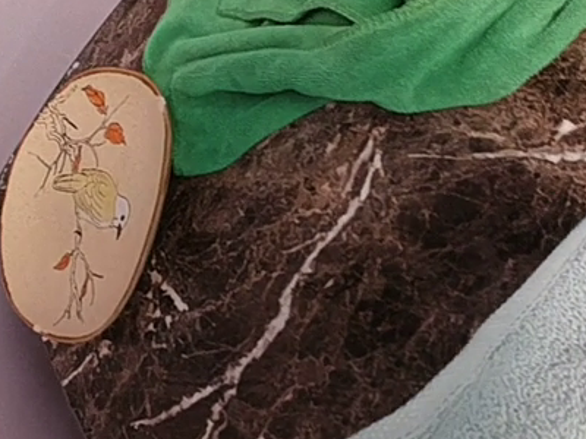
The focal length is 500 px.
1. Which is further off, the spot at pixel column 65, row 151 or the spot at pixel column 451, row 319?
The spot at pixel column 65, row 151.
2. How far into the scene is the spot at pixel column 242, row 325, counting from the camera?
Around 10.6 inches.
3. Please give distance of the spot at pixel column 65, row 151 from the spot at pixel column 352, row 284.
Around 10.2 inches.
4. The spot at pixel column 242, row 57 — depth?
Around 10.4 inches.
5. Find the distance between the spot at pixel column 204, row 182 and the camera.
Around 11.9 inches.
